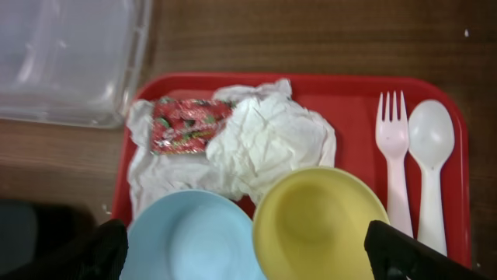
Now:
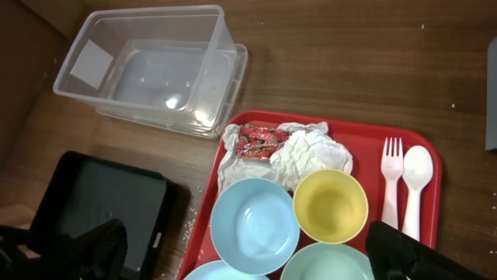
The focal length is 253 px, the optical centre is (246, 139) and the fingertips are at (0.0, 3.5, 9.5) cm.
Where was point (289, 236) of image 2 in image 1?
[253, 267]
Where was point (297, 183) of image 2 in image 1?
[256, 185]
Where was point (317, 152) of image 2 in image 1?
[279, 130]
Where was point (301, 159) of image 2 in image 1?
[256, 144]
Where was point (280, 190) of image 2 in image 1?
[229, 203]
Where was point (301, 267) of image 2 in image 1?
out of view
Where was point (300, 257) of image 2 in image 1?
out of view
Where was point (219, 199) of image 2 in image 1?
[135, 225]
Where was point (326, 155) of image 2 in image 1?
[295, 134]
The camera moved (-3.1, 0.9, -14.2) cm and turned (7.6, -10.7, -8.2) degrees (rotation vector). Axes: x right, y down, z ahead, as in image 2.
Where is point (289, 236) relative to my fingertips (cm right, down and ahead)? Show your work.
In image 1: (253, 267)
Lens distortion: small
Without the rotation = (253, 267) rotated by (-7.6, 10.7, 8.2) degrees = (281, 318)
Shift in y = 318 - 236 = 82 px
Pixels from centre = 318 - 139 = 179 px
Depth = (focal length · move down - pixels from centre · move ahead) / shift = (253 · 0.9 - 179 · (-14.2)) / 82 = (227.7 - (-2541.8)) / 82 = 2769.5 / 82 = 33.8 cm
Right of the camera ≈ 5.8 cm
Down from the camera ≈ 13.1 cm
From the fingertips = (right, down, depth) - fingertips = (5.8, 13.1, 33.8) - (0.0, 3.5, 9.5) = (5.8, 9.6, 24.3) cm
Would closing now pinch that exact spot? no
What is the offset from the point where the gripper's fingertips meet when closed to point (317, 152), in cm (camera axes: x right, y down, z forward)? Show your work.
In image 1: (279, 130)
Lens distortion: small
Without the rotation = (279, 130) rotated by (-7.6, 10.7, 8.2) degrees = (328, 173)
Shift in y = 173 - 152 = 21 px
Pixels from centre = 173 - 139 = 34 px
Depth = (focal length · move down - pixels from centre · move ahead) / shift = (253 · 0.9 - 34 · (-14.2)) / 21 = (227.7 - (-482.8)) / 21 = 710.5 / 21 = 33.8 cm
Right of the camera = (x - centre x) · depth / focal length = (317 - 246) · 33.8 / 253 = 9.5 cm
Down from the camera = (y - centre y) · depth / focal length = (152 - 139) · 33.8 / 253 = 1.7 cm
From the fingertips = (right, down, depth) - fingertips = (9.5, 1.7, 33.8) - (0.0, 3.5, 9.5) = (9.5, -1.8, 24.3) cm
Would closing now pinch that exact spot? no
